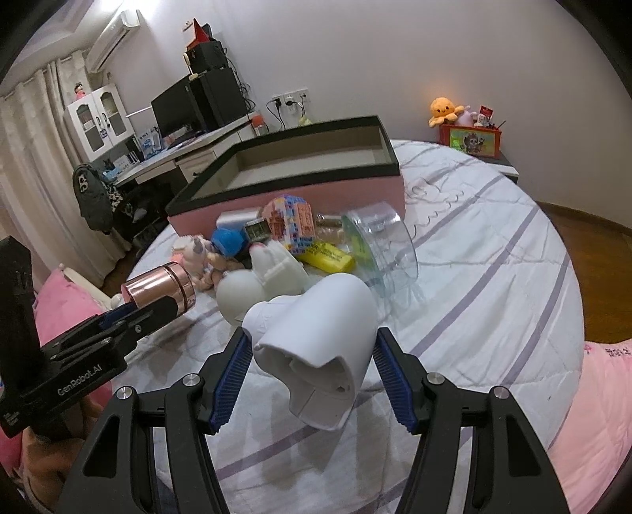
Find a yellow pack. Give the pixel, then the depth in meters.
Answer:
(327, 257), 0.198 meters

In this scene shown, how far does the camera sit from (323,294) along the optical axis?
0.10 metres

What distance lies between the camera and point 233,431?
12.1 cm

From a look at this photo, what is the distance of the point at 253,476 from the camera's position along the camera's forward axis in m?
0.10

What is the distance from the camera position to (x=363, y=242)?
15.3 centimetres

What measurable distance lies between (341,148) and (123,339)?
1.355ft

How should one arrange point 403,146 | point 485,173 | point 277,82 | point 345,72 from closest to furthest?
point 485,173, point 403,146, point 345,72, point 277,82

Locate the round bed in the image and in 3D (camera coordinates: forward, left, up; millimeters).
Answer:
[493,257], at (159, -150, 11)

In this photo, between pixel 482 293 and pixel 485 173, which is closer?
pixel 482 293

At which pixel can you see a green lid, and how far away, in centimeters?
(383,245), 14.5 centimeters

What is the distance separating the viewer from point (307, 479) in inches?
3.68

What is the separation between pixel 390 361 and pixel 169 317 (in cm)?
14.6

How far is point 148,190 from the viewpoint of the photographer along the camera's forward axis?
5.041 feet

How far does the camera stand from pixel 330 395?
0.310 feet

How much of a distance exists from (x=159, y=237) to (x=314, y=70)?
1.31 m

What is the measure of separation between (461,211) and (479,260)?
0.235 feet

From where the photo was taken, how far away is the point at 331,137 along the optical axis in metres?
0.38

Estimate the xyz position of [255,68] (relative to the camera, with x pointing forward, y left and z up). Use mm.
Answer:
(1085, 340, 1242)

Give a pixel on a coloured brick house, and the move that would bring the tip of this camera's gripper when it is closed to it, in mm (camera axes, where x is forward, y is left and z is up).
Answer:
(288, 221), offset (58, 19, 76)

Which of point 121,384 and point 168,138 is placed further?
point 168,138

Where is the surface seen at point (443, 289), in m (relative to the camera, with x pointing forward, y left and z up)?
(0.156, -0.094, -0.013)
